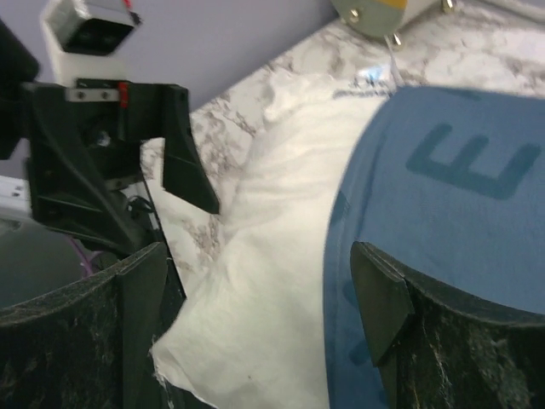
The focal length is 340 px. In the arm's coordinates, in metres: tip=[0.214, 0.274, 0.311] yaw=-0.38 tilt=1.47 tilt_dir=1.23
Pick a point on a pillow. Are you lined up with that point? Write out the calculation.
Pillow: at (272, 263)
Where the gripper would land if lowered vertically: (298, 295)
Error right in the image ≈ -0.017 m
Error up in the image ≈ 0.022 m
Image right, in the arm's axes = (cos(yaw), sin(yaw)) = (cos(-0.38), sin(-0.38)) = (0.929, -0.371)
Image up, in the arm's axes = (-sin(yaw), cos(yaw)) = (0.371, 0.929)
Move = error right * image right + error up * image up = -0.017 * (0.929, -0.371) + 0.022 * (0.371, 0.929) = (-0.008, 0.027) m
New position = tip + move = (0.214, 0.274) + (-0.008, 0.027) = (0.206, 0.301) m
Length of the move = sqrt((-0.008)^2 + 0.027^2) = 0.028 m
Lined up (within 0.02 m)? 0.028 >= 0.02, so no
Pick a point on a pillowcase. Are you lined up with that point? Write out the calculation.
Pillowcase: at (451, 195)
Where the gripper would land if lowered vertically: (298, 295)
Error right in the image ≈ 0.095 m
Error up in the image ≈ 0.037 m
Image right, in the arm's axes = (cos(yaw), sin(yaw)) = (cos(-0.38), sin(-0.38)) = (0.929, -0.371)
Image up, in the arm's axes = (-sin(yaw), cos(yaw)) = (0.371, 0.929)
Move = error right * image right + error up * image up = 0.095 * (0.929, -0.371) + 0.037 * (0.371, 0.929) = (0.102, -0.001) m
New position = tip + move = (0.214, 0.274) + (0.102, -0.001) = (0.316, 0.273) m
Length of the move = sqrt(0.102^2 + (-0.001)^2) = 0.102 m
Lined up (within 0.02 m)? 0.102 >= 0.02, so no
